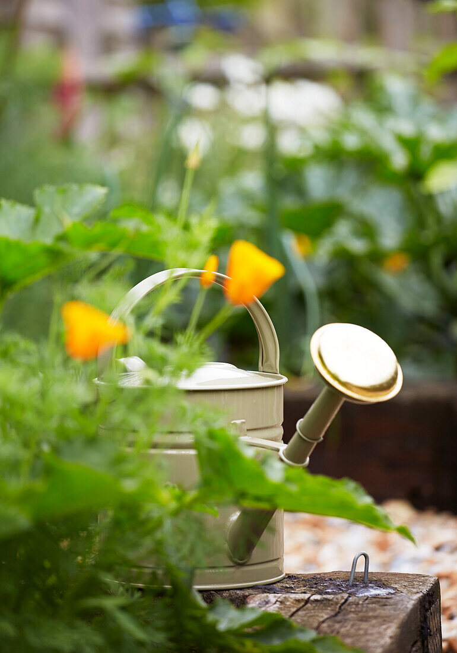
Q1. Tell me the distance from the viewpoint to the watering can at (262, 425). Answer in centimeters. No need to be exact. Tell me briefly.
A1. The watering can at (262, 425) has a depth from the camera of 112 cm.

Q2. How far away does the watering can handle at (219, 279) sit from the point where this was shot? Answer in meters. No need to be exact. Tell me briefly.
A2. Measured from the camera, the watering can handle at (219, 279) is 1.16 m away.

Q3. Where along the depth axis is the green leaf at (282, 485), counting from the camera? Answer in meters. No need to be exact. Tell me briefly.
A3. From the viewpoint of this photo, the green leaf at (282, 485) is 0.87 m away.

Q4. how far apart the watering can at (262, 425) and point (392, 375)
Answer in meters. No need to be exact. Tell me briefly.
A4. Measured in 3D, the distance from the watering can at (262, 425) to point (392, 375) is 0.17 m.

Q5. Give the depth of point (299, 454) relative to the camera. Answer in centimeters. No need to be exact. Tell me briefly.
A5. Point (299, 454) is at a depth of 105 cm.

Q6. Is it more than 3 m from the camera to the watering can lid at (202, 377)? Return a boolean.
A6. false

